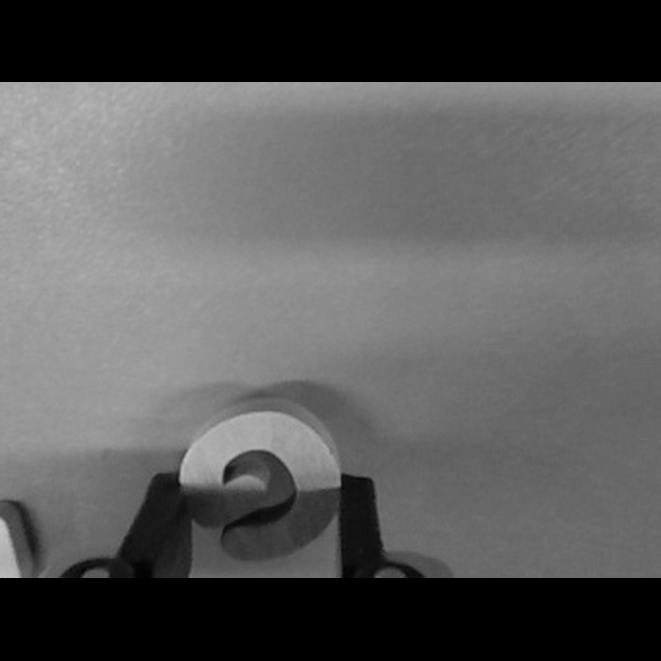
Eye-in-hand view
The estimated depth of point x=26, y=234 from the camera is 0.158 m.
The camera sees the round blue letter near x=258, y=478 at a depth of 0.151 m.
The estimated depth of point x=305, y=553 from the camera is 0.177 m.
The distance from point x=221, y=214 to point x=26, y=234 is 0.042 m.
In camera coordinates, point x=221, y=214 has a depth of 0.159 m.
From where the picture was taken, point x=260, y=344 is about 0.166 m away.
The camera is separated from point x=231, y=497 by 0.151 m.
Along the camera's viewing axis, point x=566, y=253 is 0.164 m out.
